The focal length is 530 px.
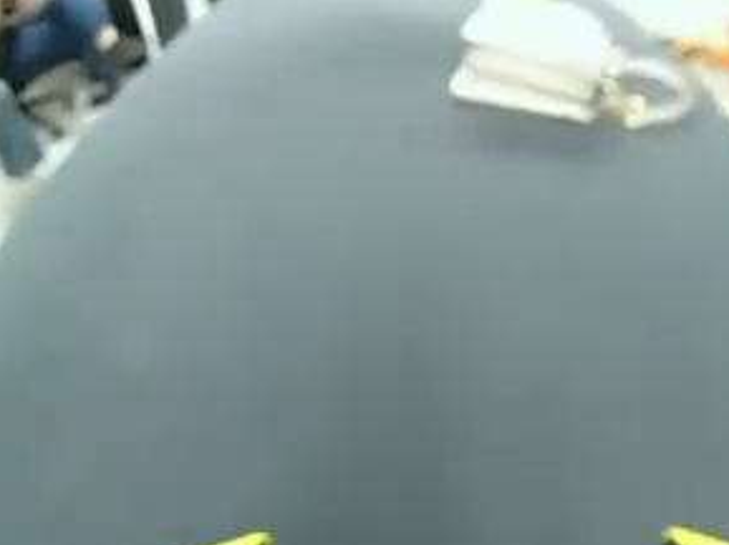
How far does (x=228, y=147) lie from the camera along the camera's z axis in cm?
41.1

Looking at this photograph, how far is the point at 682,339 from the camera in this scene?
258 millimetres

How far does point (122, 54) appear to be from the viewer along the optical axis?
2.118 metres

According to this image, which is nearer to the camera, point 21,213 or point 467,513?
point 467,513

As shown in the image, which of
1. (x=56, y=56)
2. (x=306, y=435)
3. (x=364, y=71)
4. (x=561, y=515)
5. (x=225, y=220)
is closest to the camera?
(x=561, y=515)

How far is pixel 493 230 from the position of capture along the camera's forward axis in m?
0.327

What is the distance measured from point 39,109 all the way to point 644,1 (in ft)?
10.707

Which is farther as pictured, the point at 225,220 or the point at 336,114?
the point at 336,114

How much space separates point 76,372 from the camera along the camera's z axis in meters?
0.256

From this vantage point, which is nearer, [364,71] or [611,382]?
[611,382]

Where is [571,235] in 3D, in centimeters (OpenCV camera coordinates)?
(13.0, -2.5, 32.3)

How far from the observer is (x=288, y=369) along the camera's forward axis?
25.4cm

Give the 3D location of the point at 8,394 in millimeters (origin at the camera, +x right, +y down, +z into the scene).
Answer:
(-202, 58, 247)

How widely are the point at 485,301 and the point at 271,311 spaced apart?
0.114 meters

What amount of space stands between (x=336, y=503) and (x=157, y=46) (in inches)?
106.48

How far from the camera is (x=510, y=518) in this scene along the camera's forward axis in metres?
0.193

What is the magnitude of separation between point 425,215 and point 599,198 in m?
0.129

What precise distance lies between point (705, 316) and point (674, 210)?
0.359ft

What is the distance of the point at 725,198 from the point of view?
36.4 cm

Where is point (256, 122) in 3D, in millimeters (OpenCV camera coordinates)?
(-95, -128, 443)

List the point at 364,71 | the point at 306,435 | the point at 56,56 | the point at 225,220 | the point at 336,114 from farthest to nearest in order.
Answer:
the point at 56,56
the point at 364,71
the point at 336,114
the point at 225,220
the point at 306,435

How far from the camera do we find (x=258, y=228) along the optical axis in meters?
0.335

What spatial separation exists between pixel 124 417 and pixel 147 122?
0.320 metres
